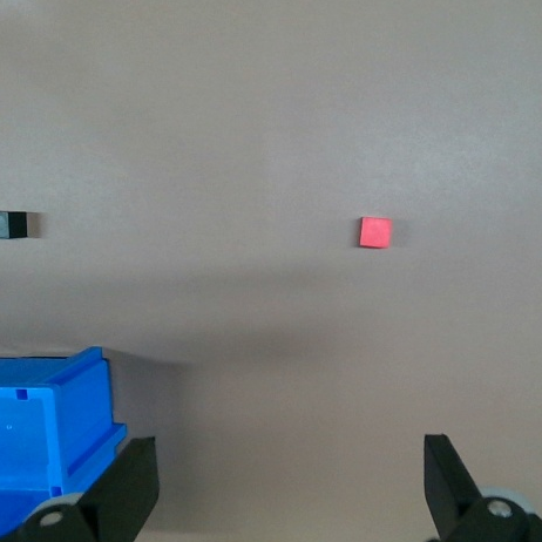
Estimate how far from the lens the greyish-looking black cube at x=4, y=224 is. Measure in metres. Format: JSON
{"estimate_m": 0.586}
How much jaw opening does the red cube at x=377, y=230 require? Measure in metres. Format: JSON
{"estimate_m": 0.038}
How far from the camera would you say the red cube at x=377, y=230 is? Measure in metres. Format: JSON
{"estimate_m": 0.562}
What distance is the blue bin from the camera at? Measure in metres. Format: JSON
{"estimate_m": 0.666}
